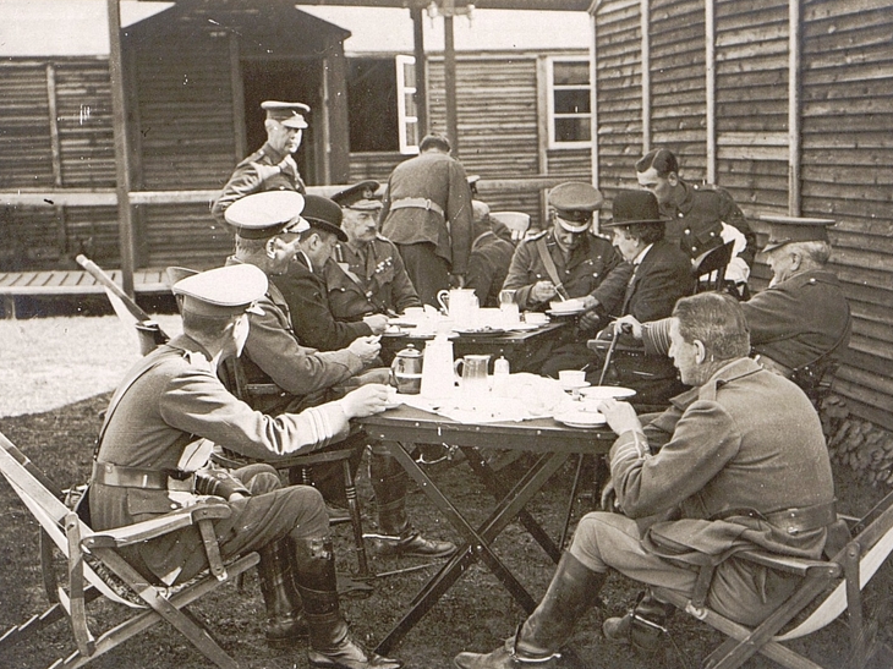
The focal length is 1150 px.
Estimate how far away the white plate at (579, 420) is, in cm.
407.8
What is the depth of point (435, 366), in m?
4.566
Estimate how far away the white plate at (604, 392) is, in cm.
451.6
